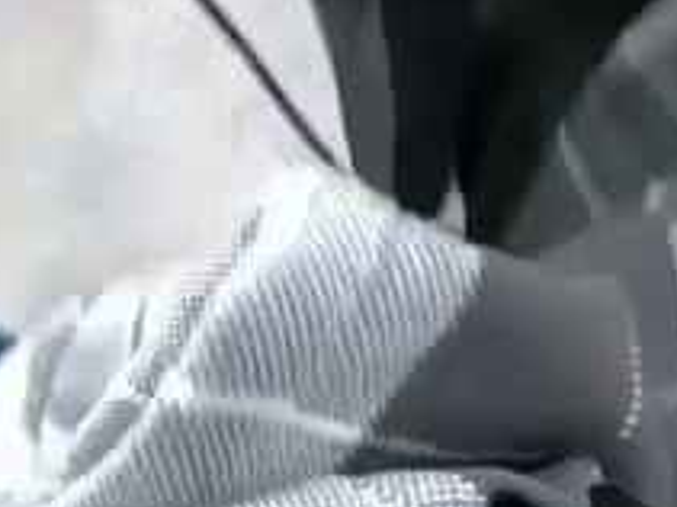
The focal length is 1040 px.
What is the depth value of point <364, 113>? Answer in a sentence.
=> The depth is 16.0 centimeters.
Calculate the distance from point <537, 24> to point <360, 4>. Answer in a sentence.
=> They're about 2.8 centimeters apart.
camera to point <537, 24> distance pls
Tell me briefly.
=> 16.1 centimeters from the camera.
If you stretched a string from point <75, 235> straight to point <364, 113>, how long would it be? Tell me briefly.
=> approx 136.5 centimeters
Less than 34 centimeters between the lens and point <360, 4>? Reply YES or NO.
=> YES
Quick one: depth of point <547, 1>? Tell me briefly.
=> Looks like 15.9 centimeters.
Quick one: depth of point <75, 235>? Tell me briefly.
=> Around 147.9 centimeters.
